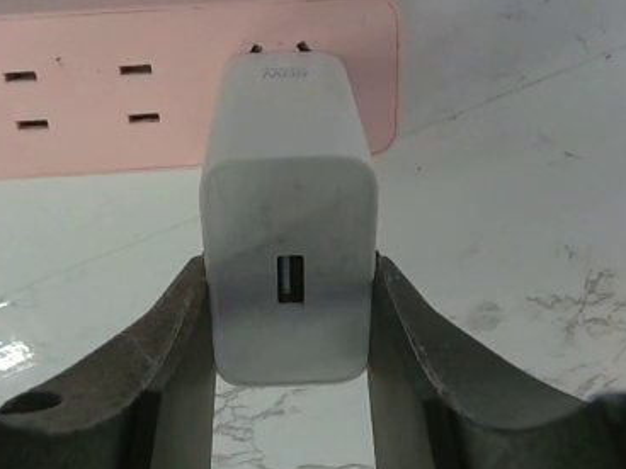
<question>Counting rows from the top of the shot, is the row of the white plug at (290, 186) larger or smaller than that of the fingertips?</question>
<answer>smaller</answer>
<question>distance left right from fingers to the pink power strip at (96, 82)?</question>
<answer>4.8 cm left</answer>
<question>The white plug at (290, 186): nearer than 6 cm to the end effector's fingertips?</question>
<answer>yes</answer>
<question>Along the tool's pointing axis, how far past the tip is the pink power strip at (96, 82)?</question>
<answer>4.2 cm</answer>
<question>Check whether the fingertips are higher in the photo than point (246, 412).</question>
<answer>yes</answer>
